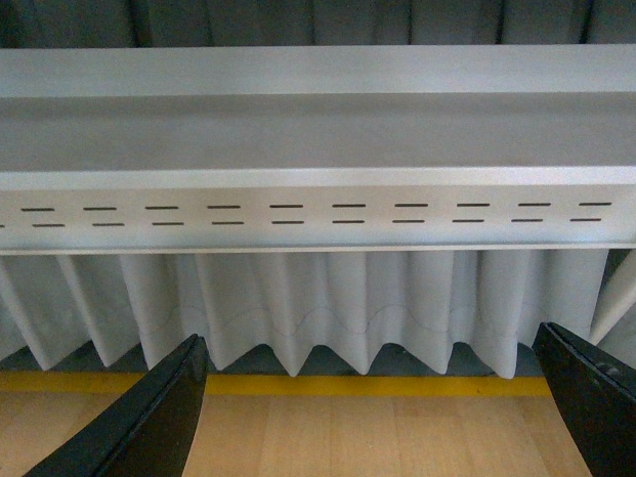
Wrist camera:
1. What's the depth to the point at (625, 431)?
The point at (625, 431) sits about 7.2 cm away.
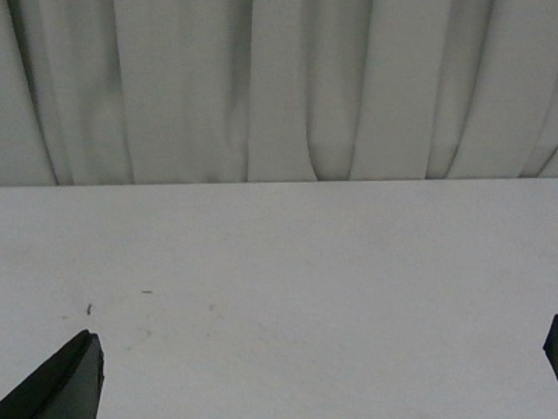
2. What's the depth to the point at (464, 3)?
The point at (464, 3) sits about 56.2 cm away.
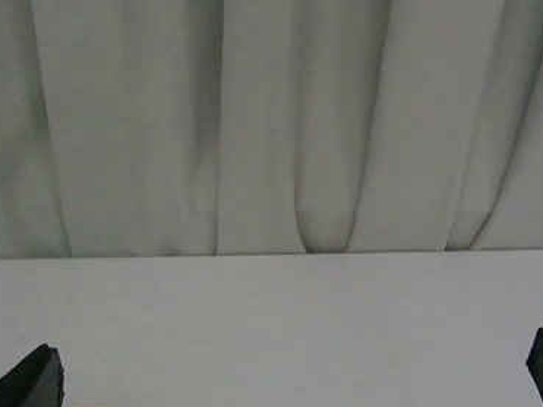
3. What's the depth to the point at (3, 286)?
The point at (3, 286) sits about 51.8 cm away.
